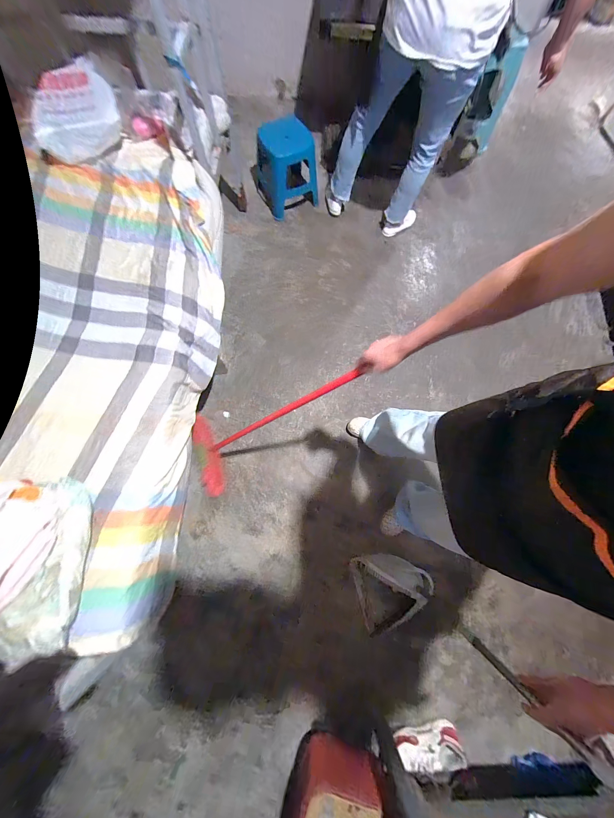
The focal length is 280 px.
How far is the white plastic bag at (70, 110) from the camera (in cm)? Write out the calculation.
Edge pixels: (78, 58), (78, 164)
Real size across the view ~ 36.4 cm
Size in pixels = 164 - 58 = 106 px
Distance = focal length * real size / size in pixels = 280 * 36.4 / 106 = 96.2 cm
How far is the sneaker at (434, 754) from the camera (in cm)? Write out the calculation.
Edge pixels: (423, 723), (443, 782)
Real size across the view ~ 21.7 cm
Size in pixels = sqrt((443 - 423)**2 + (782 - 723)**2) = 62 px
Distance = focal length * real size / size in pixels = 280 * 21.7 / 62 = 98.0 cm
